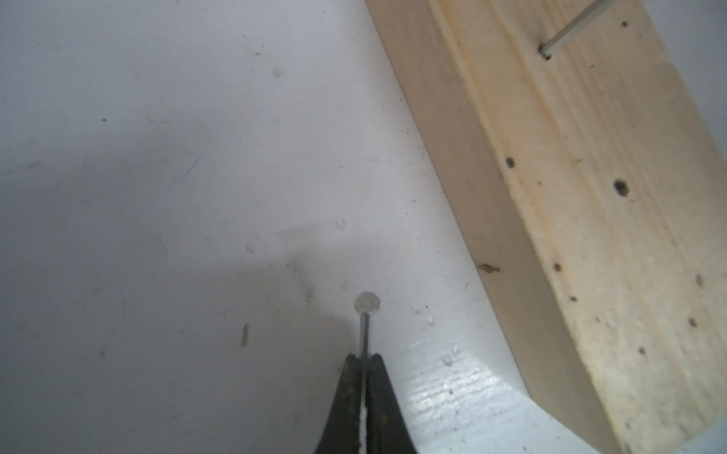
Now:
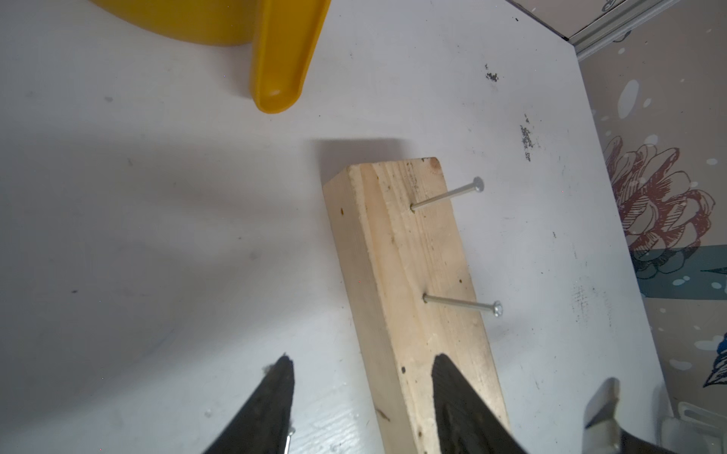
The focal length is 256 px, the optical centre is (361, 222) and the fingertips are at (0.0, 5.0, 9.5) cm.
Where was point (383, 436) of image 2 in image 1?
[493, 299]
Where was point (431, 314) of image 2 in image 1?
[560, 77]
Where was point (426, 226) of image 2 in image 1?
out of view
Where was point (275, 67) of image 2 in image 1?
out of view
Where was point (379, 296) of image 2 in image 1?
[449, 48]
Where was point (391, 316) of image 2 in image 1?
[476, 80]
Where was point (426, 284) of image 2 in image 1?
[542, 25]
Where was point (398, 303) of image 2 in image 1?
[488, 59]
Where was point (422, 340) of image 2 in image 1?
[545, 119]
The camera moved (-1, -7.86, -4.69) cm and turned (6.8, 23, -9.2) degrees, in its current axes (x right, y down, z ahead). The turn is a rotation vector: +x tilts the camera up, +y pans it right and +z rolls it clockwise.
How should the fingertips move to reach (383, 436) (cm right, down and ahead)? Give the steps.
Same point in image 1: (493, 299)
Lens distortion: small, but non-square pixels can throw off triangulation
Depth by eye: about 16.5 cm
Right of the camera: about 1.4 cm
Down from the camera: about 13.0 cm
From the fingertips = (right, down, depth) - fingertips = (1.4, 13.0, 16.5) - (0.0, 5.0, 9.5) = (1.4, 8.0, 7.0) cm
Is that point where the fingertips would close? no
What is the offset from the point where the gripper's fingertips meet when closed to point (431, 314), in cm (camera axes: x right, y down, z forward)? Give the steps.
Same point in image 1: (560, 77)
Lens distortion: small
Corrected for the turn = (560, 77) rotated by (-6.8, -23, 9.2) degrees = (437, 156)
Parallax in y = 156 - 314 = -158 px
Pixels from centre = 156 - 222 = -66 px
Depth = (focal length * move down - pixels from centre * move ahead) / parallax = (256 * (-7.86) - (-66) * (-4.69)) / (-158) = (-2012.16 - 309.54) / (-158) = -2321.7 / (-158) = 14.7 cm
Right of the camera: about 4.0 cm
Down from the camera: about 5.0 cm
From the fingertips = (right, down, depth) - fingertips = (4.0, 5.0, 14.7) - (0.0, 5.0, 9.5) = (4.0, 0.0, 5.2) cm
Is that point where the fingertips would close? no
